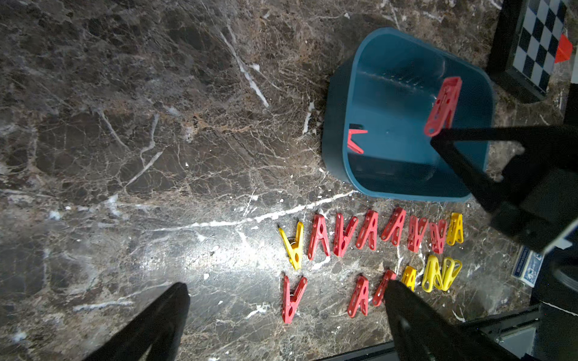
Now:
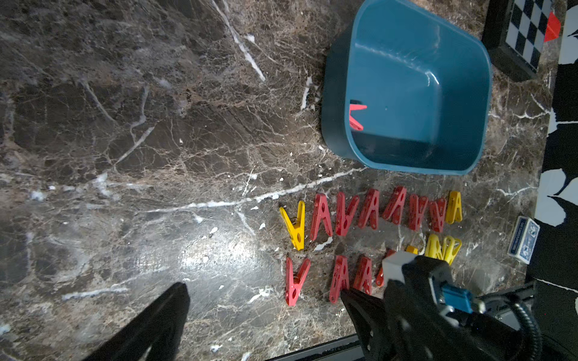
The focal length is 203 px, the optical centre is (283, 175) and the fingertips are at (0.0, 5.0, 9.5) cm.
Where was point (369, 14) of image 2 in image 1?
[371, 46]
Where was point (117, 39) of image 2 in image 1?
[131, 71]
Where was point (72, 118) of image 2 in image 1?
[88, 145]
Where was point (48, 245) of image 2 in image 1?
[63, 260]
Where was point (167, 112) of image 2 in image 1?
[175, 137]
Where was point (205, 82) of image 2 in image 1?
[211, 109]
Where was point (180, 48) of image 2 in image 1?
[188, 78]
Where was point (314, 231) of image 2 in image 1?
[312, 251]
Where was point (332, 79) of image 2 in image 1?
[333, 105]
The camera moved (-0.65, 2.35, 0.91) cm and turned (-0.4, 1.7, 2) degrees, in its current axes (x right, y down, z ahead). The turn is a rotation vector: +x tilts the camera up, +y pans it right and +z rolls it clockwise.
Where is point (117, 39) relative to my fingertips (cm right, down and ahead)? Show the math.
In image 1: (131, 71)
Lens distortion: small
Without the rotation = (131, 71) rotated by (0.4, -1.7, -2) degrees = (117, 72)
Parallax in y = 72 − 39 = 33 px
Pixels from centre = 72 − 175 = -103 px
Depth = (focal length × move down − pixels from centre × move ahead) ÷ parallax = (203 × 2.35 − (-103) × 0.91) ÷ 33 = (477.05 − (-93.73)) ÷ 33 = 570.78 ÷ 33 = 17.3 cm
Right of the camera ≈ -14.2 cm
Down from the camera ≈ -10.9 cm
Offset = (right, down, depth) − fingertips = (-14.2, -10.9, 17.3) − (0.0, 5.0, 9.5) = (-14.2, -15.9, 7.8) cm
Would the fingertips close on that exact spot? no
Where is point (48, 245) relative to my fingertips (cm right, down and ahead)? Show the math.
In image 1: (63, 260)
Lens distortion: small
Without the rotation = (63, 260) rotated by (0.4, -1.7, -2) degrees = (53, 269)
Parallax in y = 269 − 245 = 24 px
Pixels from centre = 269 − 175 = 94 px
Depth = (focal length × move down − pixels from centre × move ahead) ÷ parallax = (203 × 2.35 − 94 × 0.91) ÷ 24 = (477.05 − 85.54) ÷ 24 = 391.51 ÷ 24 = 16.3 cm
Right of the camera ≈ -19.0 cm
Down from the camera ≈ 5.3 cm
Offset = (right, down, depth) − fingertips = (-19.0, 5.3, 16.3) − (0.0, 5.0, 9.5) = (-19.0, 0.3, 6.8) cm
Would the fingertips close on that exact spot? no
